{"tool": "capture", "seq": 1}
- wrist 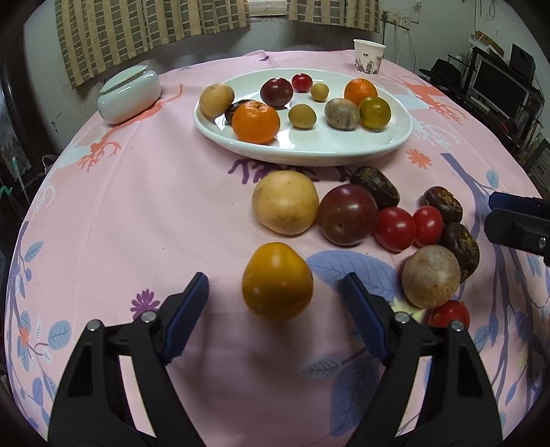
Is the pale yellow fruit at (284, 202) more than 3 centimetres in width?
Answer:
Yep.
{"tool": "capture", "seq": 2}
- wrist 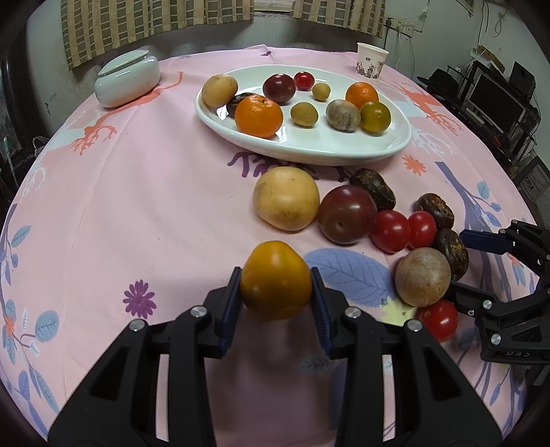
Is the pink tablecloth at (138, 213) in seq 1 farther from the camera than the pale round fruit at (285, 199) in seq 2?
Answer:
Yep.
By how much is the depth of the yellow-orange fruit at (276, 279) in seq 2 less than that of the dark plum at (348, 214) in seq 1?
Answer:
2.5 centimetres.
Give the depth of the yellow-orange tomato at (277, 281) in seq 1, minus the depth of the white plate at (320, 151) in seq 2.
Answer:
-4.6 centimetres.
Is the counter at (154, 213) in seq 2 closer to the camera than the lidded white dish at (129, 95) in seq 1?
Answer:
Yep.
